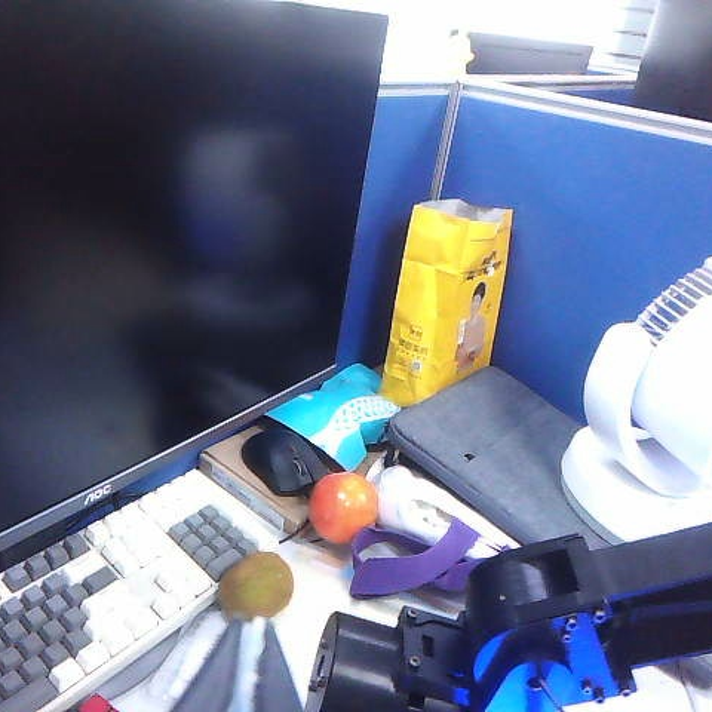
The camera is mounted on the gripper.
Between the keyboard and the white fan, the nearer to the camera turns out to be the keyboard.
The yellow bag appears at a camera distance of 841 millimetres.
